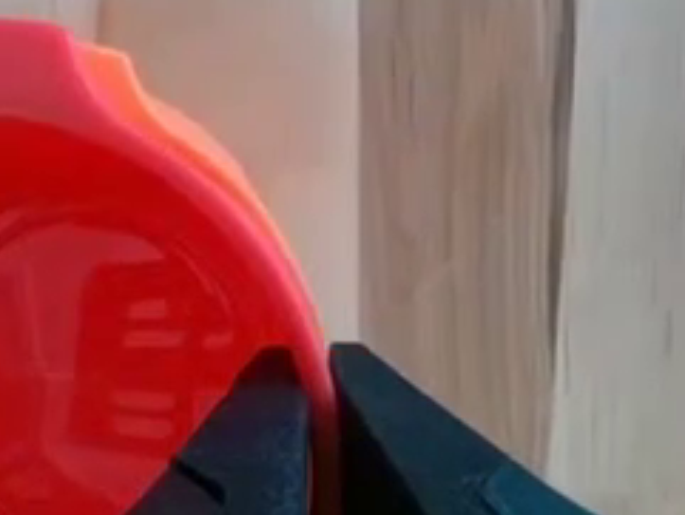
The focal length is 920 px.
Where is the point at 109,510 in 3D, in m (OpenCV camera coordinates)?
(-0.034, 0.037, 0.132)

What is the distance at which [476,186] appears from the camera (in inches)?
7.82

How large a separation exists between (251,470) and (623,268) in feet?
0.501

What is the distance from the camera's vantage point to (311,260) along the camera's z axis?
0.198 meters

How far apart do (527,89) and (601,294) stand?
0.162 feet

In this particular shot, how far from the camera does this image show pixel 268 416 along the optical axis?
8.4 cm

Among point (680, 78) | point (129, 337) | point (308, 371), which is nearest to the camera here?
point (308, 371)

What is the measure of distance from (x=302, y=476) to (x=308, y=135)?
4.79 inches

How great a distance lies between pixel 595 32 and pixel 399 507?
0.473ft

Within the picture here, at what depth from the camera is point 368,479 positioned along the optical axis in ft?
0.263

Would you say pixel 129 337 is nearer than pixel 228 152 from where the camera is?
Yes

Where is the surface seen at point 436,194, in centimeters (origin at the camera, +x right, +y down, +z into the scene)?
(1.9, -1.3, 19.8)

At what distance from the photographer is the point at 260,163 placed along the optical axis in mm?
190

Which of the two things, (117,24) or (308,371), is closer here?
(308,371)

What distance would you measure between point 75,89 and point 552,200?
0.420ft

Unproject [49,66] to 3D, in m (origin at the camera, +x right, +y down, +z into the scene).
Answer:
(-0.032, -0.021, 0.097)

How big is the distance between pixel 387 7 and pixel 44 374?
10.0cm

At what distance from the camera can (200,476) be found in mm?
72

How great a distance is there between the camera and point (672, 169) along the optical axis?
0.204 m

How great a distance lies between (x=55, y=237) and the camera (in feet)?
0.426

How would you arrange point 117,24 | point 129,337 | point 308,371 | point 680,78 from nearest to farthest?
point 308,371
point 129,337
point 117,24
point 680,78

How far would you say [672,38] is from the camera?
195mm
